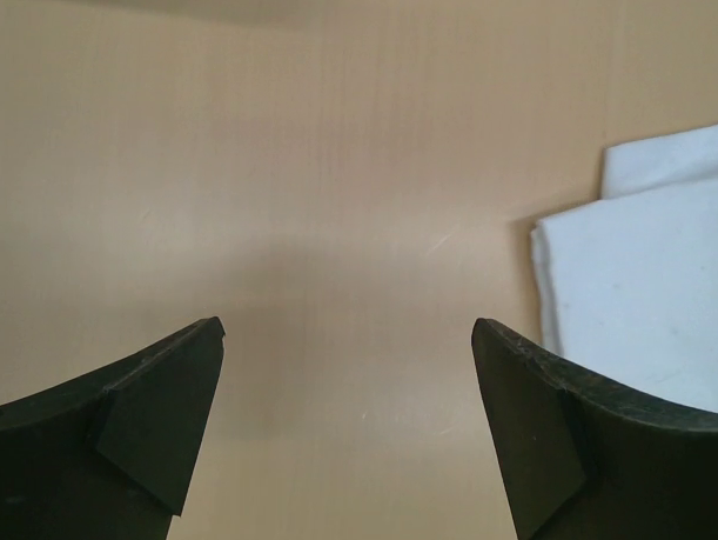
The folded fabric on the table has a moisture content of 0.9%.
- The point at (334, 40) from the point at (103, 512), distance (centimeters)? Tell me briefly.
- Around 25.5 centimetres.
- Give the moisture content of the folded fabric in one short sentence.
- The folded fabric has a moisture content of 0.9%.
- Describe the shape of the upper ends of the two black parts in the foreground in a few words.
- Tapered, with narrow tips
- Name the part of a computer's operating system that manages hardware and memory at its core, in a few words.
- The kernel
- Tell me how far it is between the spot at pixel (644, 284) and the point at (89, 473). Report lengths in centimeters. Tell me briefly.
- 31.5 centimetres or so.
- What's the depth to the point at (683, 155) (centimeters)? Tell me briefly.
- It's about 30.1 centimetres away.
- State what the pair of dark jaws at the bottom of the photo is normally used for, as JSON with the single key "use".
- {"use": "gripping and picking up objects"}
- Please report the distance between the lens and the point at (105, 164). Report lengths in centimeters. Tell me briefly.
- That's 23.9 centimetres.
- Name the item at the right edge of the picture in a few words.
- A folded pale cloth
